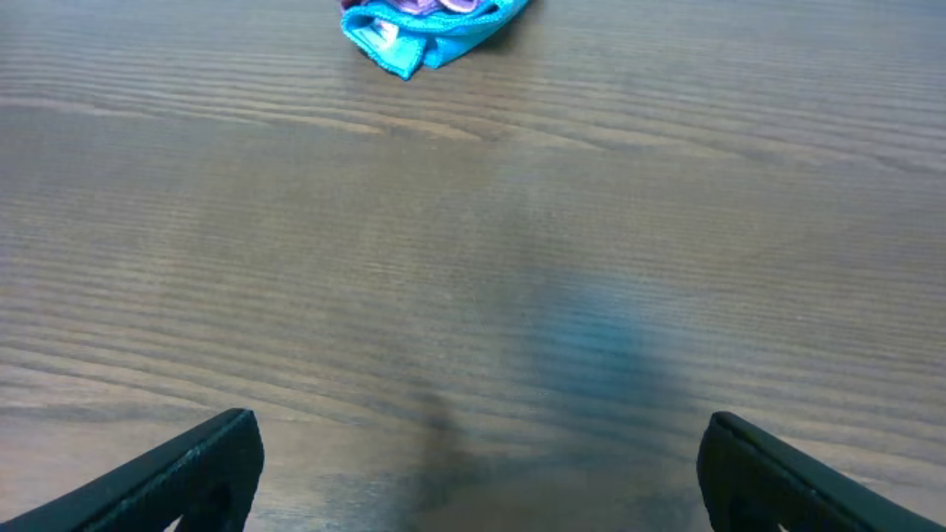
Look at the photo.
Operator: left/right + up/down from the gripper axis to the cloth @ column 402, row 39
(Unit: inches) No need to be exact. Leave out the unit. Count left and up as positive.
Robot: (+2, +3)
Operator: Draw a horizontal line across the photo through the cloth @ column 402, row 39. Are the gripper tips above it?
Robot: no
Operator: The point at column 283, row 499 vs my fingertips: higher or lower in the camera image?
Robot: lower
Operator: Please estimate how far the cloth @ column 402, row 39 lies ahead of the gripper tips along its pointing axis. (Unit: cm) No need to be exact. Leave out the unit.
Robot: 29
